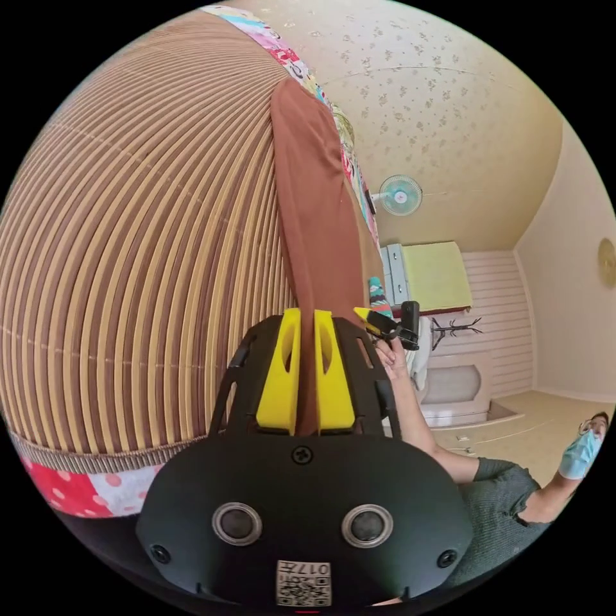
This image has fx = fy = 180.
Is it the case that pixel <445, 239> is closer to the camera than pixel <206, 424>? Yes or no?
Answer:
no
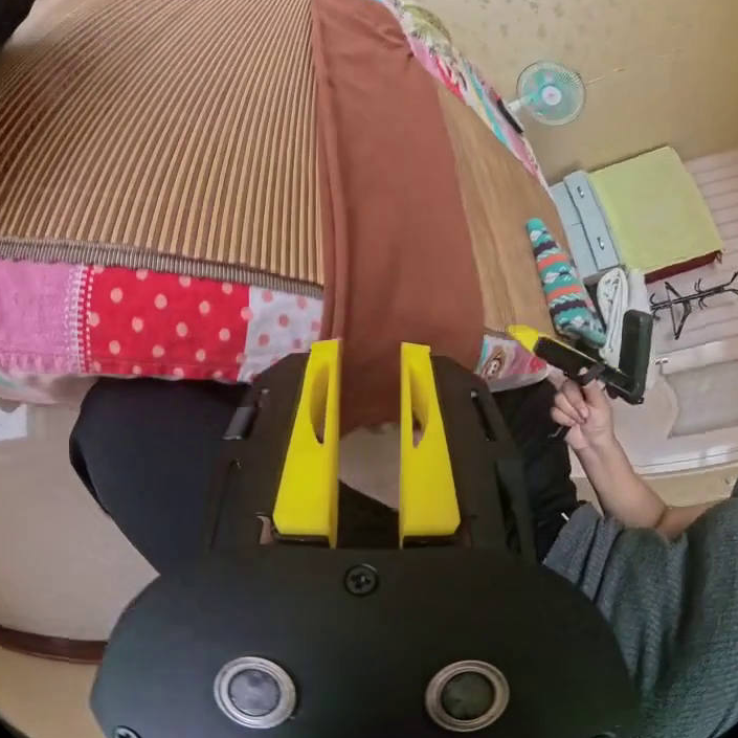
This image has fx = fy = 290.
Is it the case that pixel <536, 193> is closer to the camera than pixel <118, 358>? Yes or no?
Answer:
no
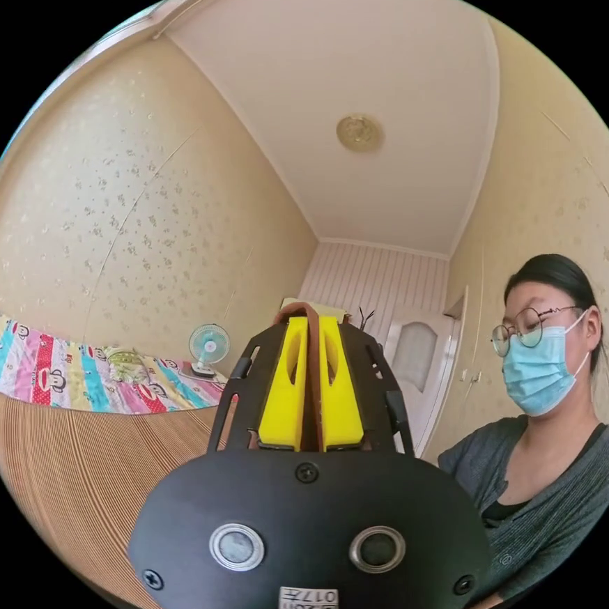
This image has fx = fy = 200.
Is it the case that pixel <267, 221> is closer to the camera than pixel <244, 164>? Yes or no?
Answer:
no
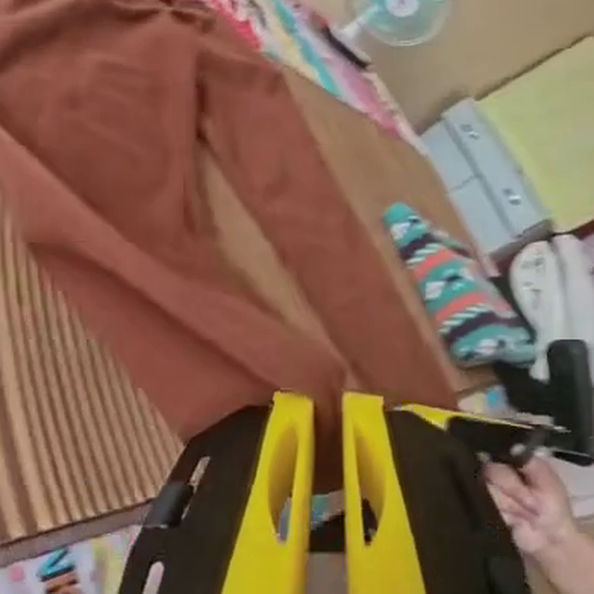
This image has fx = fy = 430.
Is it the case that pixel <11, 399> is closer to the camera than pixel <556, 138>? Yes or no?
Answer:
yes
